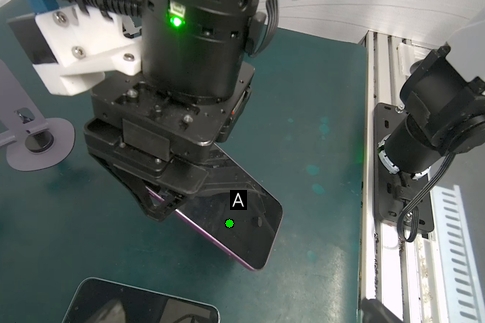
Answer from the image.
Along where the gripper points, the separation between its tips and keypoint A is 4 inches.
